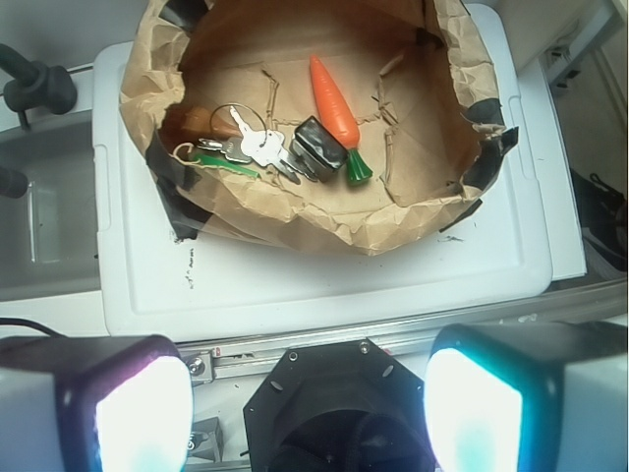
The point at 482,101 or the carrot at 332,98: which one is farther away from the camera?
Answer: carrot at 332,98
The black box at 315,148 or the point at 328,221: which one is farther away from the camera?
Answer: black box at 315,148
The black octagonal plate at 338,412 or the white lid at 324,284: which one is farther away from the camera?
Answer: white lid
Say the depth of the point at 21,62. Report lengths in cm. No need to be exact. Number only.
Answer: 28
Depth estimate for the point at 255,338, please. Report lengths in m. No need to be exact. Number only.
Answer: 0.29
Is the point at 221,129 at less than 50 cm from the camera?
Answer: Yes
